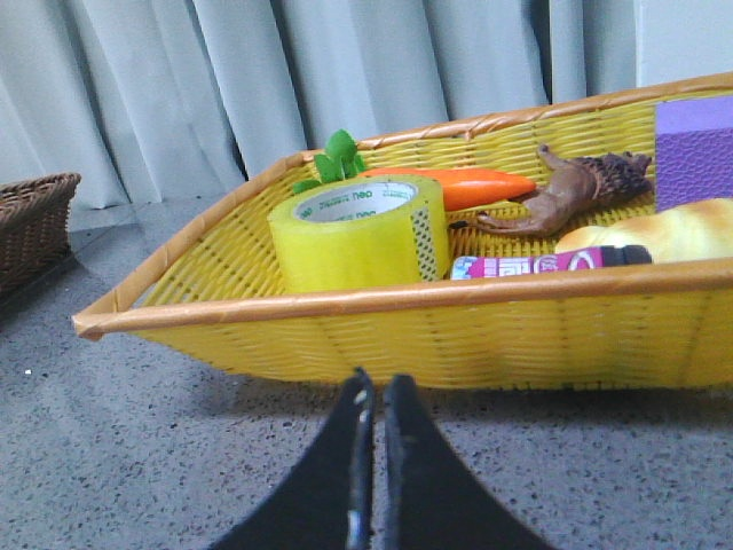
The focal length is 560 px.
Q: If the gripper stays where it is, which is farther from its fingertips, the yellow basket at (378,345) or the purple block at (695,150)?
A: purple block
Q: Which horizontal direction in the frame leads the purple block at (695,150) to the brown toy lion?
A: left
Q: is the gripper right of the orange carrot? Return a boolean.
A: False
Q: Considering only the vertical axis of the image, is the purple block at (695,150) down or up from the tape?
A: up
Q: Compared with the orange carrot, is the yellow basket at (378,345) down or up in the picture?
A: down
